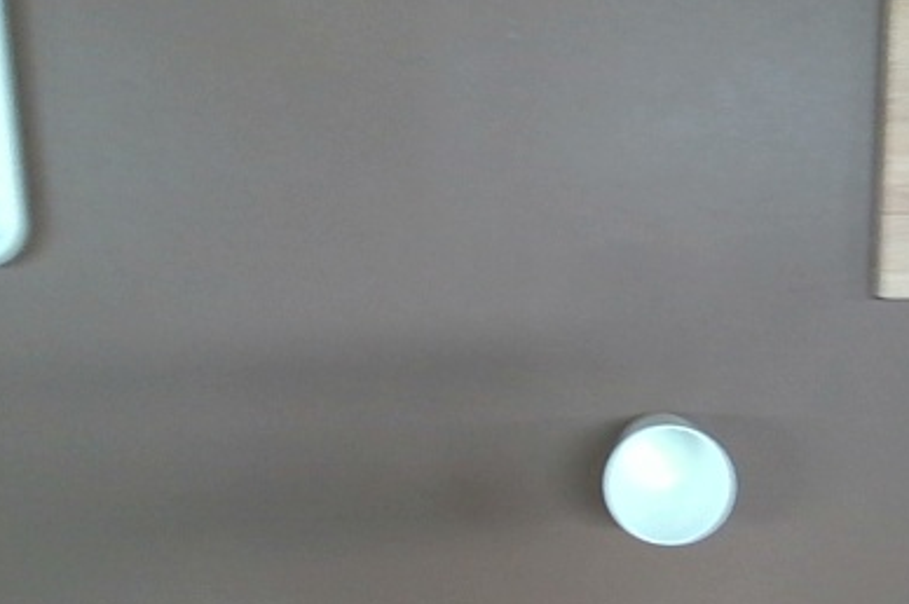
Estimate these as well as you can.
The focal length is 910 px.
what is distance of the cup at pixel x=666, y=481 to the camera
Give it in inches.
I'd estimate 21.7 in.
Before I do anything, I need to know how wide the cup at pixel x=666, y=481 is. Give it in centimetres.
Around 8.0 cm, I'd say.
